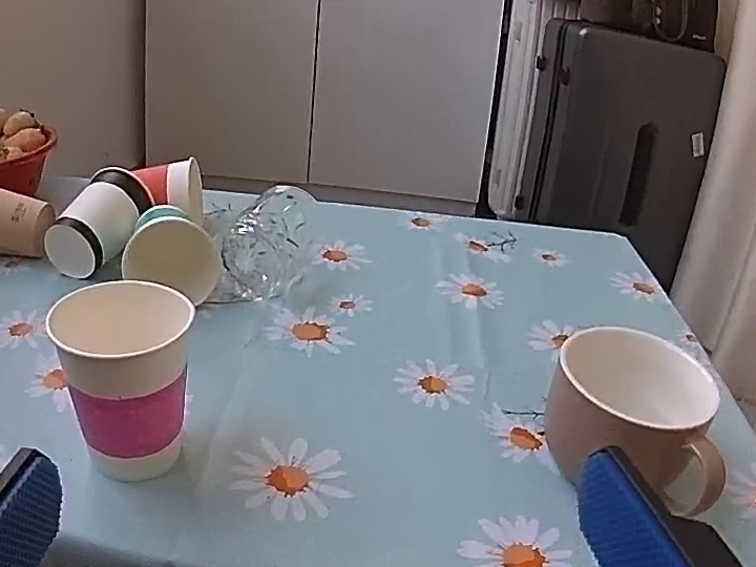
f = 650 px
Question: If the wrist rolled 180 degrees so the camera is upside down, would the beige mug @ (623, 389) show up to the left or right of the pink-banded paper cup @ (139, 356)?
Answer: Left

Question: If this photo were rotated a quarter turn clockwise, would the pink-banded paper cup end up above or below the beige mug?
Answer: Above

